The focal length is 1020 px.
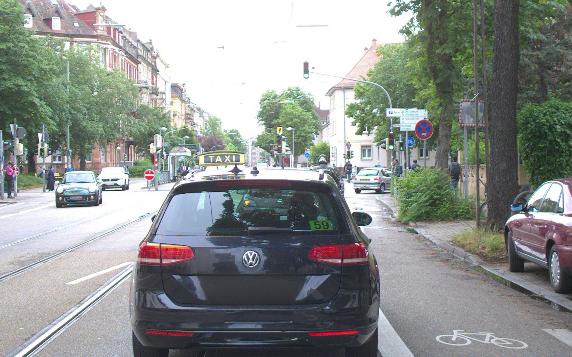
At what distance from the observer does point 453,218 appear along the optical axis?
90.1ft

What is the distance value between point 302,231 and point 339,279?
39cm

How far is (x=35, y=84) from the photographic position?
68.7 m

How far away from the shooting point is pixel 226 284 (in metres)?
6.43

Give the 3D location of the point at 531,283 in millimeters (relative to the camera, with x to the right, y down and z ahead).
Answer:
(3322, 1454, 13679)

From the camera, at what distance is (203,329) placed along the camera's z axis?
6428 millimetres

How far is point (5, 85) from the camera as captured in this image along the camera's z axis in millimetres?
68194

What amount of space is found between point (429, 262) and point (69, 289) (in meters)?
6.57

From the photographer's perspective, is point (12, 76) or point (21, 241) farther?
point (12, 76)

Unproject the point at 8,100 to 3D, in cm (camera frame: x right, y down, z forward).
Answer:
(-1863, -504, 6909)

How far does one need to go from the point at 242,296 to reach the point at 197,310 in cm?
29

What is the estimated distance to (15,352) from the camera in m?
8.15

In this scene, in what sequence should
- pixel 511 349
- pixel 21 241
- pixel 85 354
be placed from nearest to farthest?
pixel 85 354
pixel 511 349
pixel 21 241

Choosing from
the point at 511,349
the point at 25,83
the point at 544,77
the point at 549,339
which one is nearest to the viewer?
the point at 511,349

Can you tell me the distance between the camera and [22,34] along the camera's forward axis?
69057mm

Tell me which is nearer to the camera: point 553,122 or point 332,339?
point 332,339

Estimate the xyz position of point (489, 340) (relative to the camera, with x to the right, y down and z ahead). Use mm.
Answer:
(1837, 1473, 9122)

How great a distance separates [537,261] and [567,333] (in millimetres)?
4318

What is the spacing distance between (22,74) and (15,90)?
48.4 inches

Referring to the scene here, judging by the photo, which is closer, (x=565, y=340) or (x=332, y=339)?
(x=332, y=339)

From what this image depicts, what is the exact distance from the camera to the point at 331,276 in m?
6.50

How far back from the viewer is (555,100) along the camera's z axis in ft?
111

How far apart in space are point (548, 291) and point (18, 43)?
6035 centimetres
